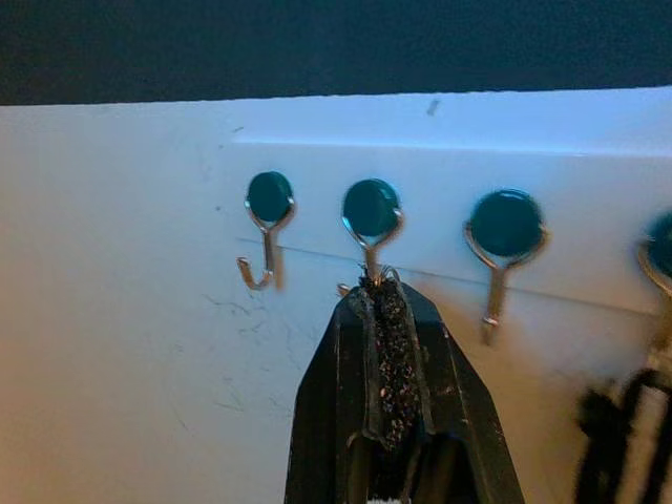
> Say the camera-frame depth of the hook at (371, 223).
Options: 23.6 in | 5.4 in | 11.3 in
5.4 in
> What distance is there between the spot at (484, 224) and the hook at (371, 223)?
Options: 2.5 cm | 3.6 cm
3.6 cm
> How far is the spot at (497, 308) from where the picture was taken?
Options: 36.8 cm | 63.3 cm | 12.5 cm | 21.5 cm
12.5 cm
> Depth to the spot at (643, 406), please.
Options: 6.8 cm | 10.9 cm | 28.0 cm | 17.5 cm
10.9 cm
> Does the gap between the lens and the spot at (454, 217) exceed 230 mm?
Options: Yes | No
No
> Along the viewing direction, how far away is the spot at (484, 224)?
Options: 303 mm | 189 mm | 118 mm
118 mm
